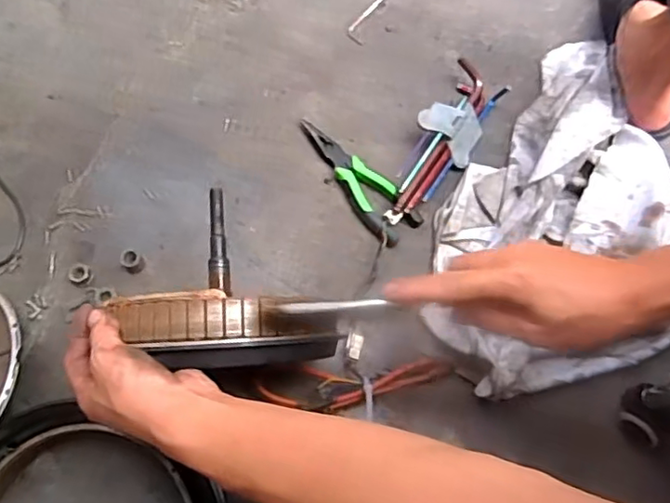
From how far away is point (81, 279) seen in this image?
2.132 feet

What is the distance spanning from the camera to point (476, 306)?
1.460 ft

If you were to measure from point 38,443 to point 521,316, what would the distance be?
46.2 cm

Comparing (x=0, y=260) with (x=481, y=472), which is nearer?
(x=481, y=472)

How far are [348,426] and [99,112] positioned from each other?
0.565 meters

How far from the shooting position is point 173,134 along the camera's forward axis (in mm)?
727

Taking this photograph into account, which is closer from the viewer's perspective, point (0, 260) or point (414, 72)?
point (0, 260)

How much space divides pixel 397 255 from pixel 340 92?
23.0 cm

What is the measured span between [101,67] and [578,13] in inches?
24.70

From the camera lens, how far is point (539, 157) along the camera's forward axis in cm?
70.9

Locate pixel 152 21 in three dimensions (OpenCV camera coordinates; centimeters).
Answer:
(-24.2, -30.4, 78.8)

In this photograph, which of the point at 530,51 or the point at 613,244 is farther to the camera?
the point at 530,51

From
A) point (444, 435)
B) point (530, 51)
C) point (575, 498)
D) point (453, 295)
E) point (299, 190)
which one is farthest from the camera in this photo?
point (530, 51)

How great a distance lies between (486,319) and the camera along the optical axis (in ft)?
1.463

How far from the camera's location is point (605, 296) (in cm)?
40.8

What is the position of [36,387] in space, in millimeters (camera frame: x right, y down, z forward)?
(-316, 144, 608)

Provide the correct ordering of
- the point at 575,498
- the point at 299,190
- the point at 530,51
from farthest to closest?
the point at 530,51, the point at 299,190, the point at 575,498

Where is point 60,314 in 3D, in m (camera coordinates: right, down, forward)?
(-0.303, 0.070, 0.638)

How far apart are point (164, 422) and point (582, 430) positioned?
0.459 m

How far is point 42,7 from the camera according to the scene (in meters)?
0.783

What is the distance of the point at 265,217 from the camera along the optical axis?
699mm

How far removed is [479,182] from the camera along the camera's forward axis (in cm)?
71.2

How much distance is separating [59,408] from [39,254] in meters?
0.210
